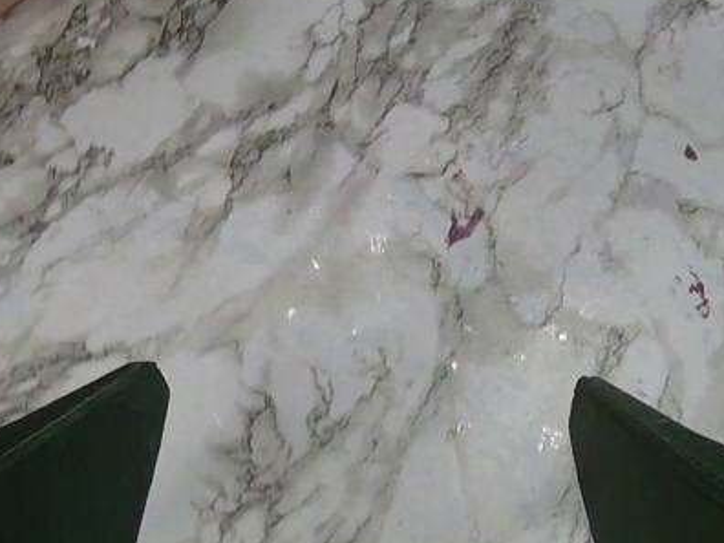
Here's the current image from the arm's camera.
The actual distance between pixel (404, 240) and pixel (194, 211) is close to 3.9 inches.
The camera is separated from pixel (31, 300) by 12.0 inches.
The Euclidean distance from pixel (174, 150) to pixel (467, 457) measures 7.7 inches.
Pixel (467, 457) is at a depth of 12.7 inches.
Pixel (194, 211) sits 13.0 inches from the camera.
